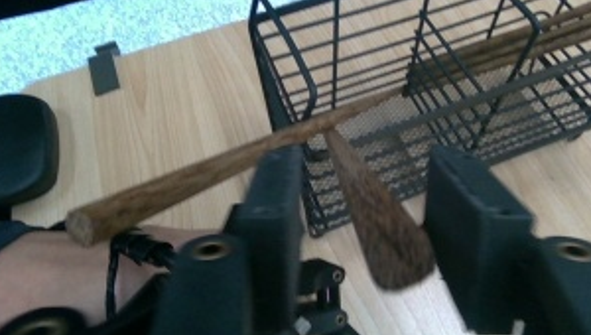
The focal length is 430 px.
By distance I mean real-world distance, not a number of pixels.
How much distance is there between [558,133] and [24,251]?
0.308m

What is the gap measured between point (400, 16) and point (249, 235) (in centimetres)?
35.2

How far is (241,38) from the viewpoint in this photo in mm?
379

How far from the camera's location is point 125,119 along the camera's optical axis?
34.7cm

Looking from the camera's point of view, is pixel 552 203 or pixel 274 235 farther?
pixel 552 203

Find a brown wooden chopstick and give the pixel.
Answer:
(373, 209)

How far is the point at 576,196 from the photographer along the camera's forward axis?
0.277 meters

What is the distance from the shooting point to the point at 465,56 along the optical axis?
24.0cm

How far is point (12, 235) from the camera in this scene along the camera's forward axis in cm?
21.6

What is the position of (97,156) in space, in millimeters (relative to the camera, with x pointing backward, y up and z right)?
(-332, 8, -148)

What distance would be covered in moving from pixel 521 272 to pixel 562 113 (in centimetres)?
28.1

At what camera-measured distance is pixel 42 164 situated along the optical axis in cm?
31.1

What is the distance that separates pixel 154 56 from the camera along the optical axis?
37.9 centimetres

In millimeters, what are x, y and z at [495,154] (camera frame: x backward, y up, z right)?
(-274, 8, 132)

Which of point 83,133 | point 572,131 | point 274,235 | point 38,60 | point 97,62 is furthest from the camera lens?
point 38,60

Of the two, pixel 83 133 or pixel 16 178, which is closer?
pixel 16 178

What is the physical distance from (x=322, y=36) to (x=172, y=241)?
0.812 feet

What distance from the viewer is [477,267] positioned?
73 mm
